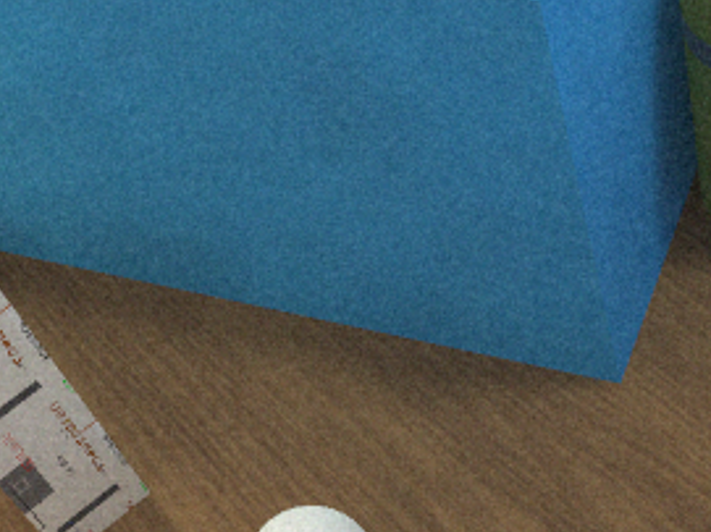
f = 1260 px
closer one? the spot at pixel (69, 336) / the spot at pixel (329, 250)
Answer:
spot at pixel (329, 250)
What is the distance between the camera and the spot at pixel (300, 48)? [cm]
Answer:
36.5
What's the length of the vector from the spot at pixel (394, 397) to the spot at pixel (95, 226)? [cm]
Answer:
14.3
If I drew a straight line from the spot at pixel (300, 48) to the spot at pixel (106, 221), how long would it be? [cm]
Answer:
16.5
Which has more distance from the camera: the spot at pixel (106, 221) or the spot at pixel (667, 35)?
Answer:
spot at pixel (106, 221)
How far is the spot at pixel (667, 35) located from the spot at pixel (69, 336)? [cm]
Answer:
26.3
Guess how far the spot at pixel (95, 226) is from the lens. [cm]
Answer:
50.7
